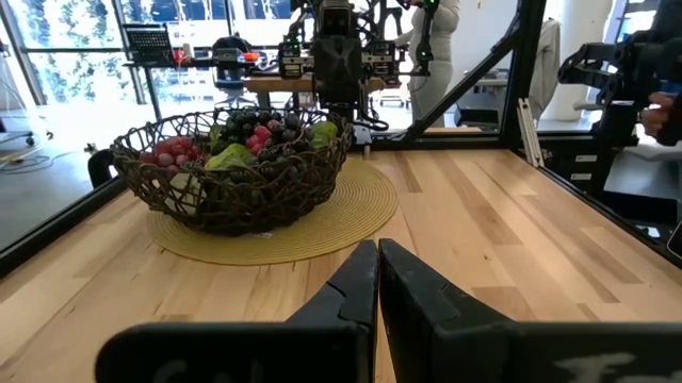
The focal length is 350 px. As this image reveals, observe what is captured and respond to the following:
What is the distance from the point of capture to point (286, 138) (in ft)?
1.395

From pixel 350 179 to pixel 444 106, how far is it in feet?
0.956

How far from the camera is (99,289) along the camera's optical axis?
0.346 metres

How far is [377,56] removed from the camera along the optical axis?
0.556 meters

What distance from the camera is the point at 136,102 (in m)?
4.132

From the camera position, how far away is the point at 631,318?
0.302 meters

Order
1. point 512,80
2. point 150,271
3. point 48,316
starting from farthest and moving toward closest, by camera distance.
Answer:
1. point 512,80
2. point 150,271
3. point 48,316

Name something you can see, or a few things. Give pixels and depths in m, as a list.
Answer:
- basket (237, 175): 0.366 m

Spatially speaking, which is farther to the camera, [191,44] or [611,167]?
[191,44]

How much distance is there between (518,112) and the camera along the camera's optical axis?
69.4 centimetres

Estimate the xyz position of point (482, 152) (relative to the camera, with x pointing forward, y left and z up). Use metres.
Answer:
(0.725, -0.290, 0.089)

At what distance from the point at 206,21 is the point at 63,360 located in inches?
166.99

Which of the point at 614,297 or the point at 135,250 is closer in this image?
the point at 614,297

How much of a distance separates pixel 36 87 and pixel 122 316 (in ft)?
16.815

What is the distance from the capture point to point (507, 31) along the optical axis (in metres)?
0.666

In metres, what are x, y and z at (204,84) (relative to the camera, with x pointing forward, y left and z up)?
(4.304, 1.758, 1.385)

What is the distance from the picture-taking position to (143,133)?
49.7 cm

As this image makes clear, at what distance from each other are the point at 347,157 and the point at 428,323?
640 mm
